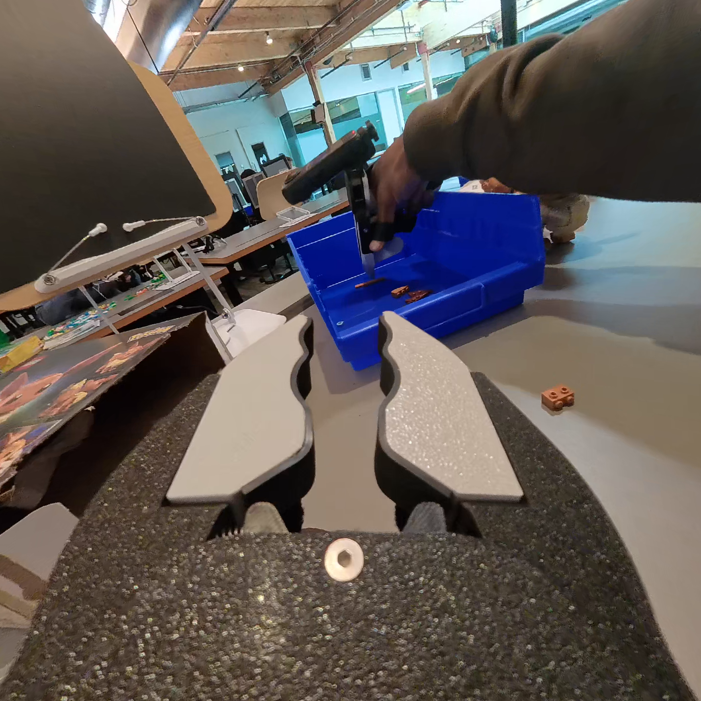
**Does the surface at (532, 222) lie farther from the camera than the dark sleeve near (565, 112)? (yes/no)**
yes

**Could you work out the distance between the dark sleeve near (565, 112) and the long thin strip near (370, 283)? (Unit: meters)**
Straight line: 0.299 m.

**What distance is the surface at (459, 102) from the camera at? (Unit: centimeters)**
Approximately 27.7 cm.

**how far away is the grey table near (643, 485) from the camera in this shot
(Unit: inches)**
Roughly 6.4 in from the viewpoint.

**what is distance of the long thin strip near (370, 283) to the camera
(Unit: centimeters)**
I'd say 48.9 cm.

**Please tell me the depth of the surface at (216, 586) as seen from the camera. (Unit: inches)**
The depth is 1.9 in.

